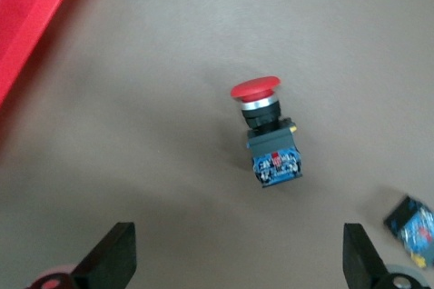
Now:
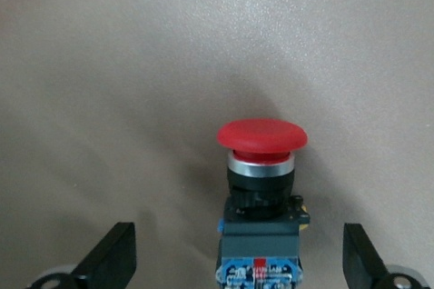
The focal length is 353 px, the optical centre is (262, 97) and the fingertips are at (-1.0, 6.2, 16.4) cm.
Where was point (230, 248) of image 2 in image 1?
[256, 152]
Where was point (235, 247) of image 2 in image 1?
[259, 150]
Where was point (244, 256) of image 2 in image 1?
[265, 154]
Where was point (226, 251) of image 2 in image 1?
[255, 154]
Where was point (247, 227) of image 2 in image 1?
[262, 137]
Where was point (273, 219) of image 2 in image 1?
[275, 130]
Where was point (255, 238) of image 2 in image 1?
[268, 142]
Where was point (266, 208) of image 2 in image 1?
[269, 124]
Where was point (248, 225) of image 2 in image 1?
[262, 136]
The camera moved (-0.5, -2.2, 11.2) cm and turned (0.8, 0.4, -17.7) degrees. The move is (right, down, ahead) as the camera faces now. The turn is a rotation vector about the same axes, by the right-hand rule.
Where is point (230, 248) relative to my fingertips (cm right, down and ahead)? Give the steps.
In image 1: (256, 152)
Lens distortion: small
Corrected for the turn = (256, 152) rotated by (-0.8, -0.4, 17.7) degrees = (236, 152)
Parallax in y = 152 − 248 = -96 px
Pixels from centre = 152 − 97 = 55 px
Depth = (focal length × move down − pixels from centre × move ahead) ÷ parallax = (353 × (-2.2) − 55 × 11.2) ÷ (-96) = (-776.6 − 616) ÷ (-96) = -1392.6 ÷ (-96) = 14.5 cm
Right of the camera = (x − centre x) × depth ÷ focal length = (230 − 262) × 14.5 ÷ 353 = -1.3 cm
Down from the camera = (y − centre y) × depth ÷ focal length = (248 − 97) × 14.5 ÷ 353 = 6.2 cm
Offset = (right, down, depth) − fingertips = (-1.3, 6.2, 14.5) − (-1.0, 6.2, 16.4) = (-0.3, 0.0, -1.9) cm
Between the fingers? yes
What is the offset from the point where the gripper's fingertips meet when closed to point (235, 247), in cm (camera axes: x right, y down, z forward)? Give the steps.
In image 1: (259, 150)
Lens distortion: small
Corrected for the turn = (259, 150) rotated by (-0.8, -0.4, 17.7) degrees = (240, 151)
Parallax in y = 151 − 247 = -96 px
Pixels from centre = 151 − 97 = 54 px
Depth = (focal length × move down − pixels from centre × move ahead) ÷ parallax = (353 × (-2.2) − 54 × 11.2) ÷ (-96) = (-776.6 − 604.8) ÷ (-96) = -1381.4 ÷ (-96) = 14.4 cm
Right of the camera = (x − centre x) × depth ÷ focal length = (235 − 262) × 14.4 ÷ 353 = -1.1 cm
Down from the camera = (y − centre y) × depth ÷ focal length = (247 − 97) × 14.4 ÷ 353 = 6.1 cm
Offset = (right, down, depth) − fingertips = (-1.1, 6.1, 14.4) − (-1.0, 6.2, 16.4) = (-0.1, -0.1, -2.0) cm
Between the fingers? yes
